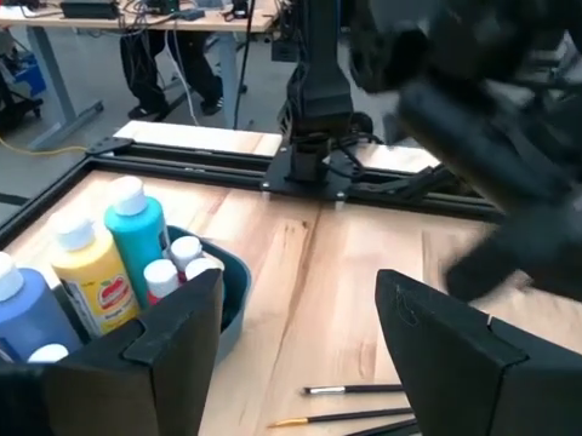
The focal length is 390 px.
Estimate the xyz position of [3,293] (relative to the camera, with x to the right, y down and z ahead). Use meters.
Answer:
(-0.188, 0.049, 0.242)

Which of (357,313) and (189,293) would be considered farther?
(357,313)

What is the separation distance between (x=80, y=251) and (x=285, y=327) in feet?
0.693

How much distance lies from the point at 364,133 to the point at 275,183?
8.41 inches

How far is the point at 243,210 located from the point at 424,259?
249 mm

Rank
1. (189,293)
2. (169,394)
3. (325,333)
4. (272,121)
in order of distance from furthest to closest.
(272,121)
(325,333)
(189,293)
(169,394)

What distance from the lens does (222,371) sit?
363mm

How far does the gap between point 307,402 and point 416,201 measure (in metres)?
0.317

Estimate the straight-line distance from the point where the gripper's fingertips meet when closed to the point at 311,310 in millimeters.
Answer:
320

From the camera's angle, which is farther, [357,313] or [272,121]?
[272,121]

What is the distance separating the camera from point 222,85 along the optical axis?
92.40 inches

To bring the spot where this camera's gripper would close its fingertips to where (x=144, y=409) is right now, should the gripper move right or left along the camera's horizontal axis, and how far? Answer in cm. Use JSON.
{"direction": "left", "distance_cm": 2.4}

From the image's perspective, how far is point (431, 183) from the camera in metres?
0.526

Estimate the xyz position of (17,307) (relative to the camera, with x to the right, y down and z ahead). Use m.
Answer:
(-0.181, 0.059, 0.247)

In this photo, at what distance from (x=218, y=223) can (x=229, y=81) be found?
188.7 centimetres

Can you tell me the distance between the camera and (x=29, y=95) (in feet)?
8.829

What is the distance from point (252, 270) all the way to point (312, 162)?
17.7 centimetres

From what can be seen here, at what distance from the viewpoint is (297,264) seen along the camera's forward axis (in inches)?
18.64

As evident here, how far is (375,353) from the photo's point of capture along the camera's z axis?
15.05 inches

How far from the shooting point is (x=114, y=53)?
12.326 ft

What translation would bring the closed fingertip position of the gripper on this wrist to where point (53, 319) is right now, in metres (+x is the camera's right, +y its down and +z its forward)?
(-0.177, 0.054, 0.165)

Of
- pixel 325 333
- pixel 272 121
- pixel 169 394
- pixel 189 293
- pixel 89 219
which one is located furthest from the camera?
pixel 272 121

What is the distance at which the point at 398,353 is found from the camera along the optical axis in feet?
0.307

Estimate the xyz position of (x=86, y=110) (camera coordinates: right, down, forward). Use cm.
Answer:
(-147.7, -77.6, 273.9)

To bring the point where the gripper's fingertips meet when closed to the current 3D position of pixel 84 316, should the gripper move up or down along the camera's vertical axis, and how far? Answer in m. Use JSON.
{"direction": "down", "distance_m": 0.063}

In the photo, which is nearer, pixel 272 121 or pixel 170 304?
pixel 170 304

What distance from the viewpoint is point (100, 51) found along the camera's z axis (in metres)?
3.809
